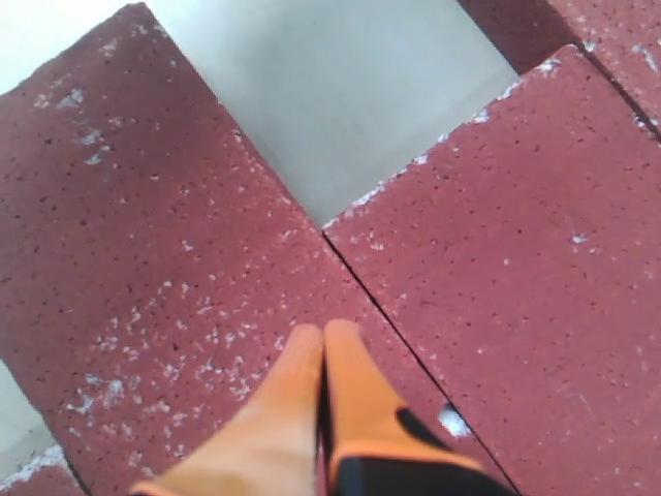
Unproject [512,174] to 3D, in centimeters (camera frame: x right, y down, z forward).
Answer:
(6.8, -1.9, 18.8)

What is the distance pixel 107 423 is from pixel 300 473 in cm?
14.6

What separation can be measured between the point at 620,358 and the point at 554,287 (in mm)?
33

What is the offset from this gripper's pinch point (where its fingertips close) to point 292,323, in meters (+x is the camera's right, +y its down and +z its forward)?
(-0.012, 0.003, 0.063)

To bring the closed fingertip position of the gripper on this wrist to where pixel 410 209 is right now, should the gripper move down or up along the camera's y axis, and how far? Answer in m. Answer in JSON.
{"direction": "up", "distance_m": 0.038}

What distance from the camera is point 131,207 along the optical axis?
19.1 cm

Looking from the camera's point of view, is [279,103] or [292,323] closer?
[292,323]

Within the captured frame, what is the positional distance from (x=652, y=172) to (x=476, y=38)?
103 millimetres

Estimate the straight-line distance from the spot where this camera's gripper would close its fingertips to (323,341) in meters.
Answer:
0.019

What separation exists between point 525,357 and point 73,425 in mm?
161

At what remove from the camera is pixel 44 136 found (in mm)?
196

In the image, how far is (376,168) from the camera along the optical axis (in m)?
0.240

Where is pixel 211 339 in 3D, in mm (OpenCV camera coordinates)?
(-42, 41, 184)

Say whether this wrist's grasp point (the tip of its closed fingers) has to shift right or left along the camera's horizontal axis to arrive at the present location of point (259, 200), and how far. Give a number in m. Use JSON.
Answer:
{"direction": "left", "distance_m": 0.025}

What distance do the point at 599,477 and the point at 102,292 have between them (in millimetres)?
186

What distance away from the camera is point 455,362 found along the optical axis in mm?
181

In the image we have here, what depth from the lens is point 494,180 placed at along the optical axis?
0.617ft

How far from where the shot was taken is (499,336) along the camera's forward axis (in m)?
0.181

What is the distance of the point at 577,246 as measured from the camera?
185 mm

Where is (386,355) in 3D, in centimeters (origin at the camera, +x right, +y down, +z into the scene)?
(2.1, 4.6, 18.1)

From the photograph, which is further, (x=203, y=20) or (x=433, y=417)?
(x=203, y=20)

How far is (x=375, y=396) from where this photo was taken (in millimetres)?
84

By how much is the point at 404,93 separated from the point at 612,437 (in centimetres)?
16.4

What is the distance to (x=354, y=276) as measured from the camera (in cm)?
18.8

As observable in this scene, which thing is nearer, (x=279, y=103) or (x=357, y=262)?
(x=357, y=262)
